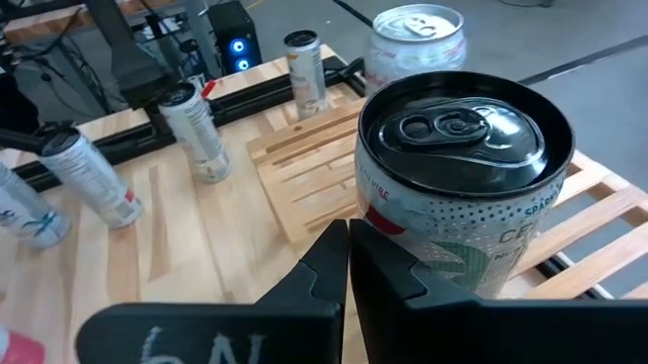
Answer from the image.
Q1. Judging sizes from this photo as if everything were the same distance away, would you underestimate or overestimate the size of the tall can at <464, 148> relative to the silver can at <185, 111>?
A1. Overestimate.

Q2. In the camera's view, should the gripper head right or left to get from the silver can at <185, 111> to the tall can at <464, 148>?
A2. Right.

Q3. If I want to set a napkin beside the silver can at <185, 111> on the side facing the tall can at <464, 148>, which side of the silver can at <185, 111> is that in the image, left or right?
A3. Right.

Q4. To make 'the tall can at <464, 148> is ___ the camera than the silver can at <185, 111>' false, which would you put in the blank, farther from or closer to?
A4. Farther from.

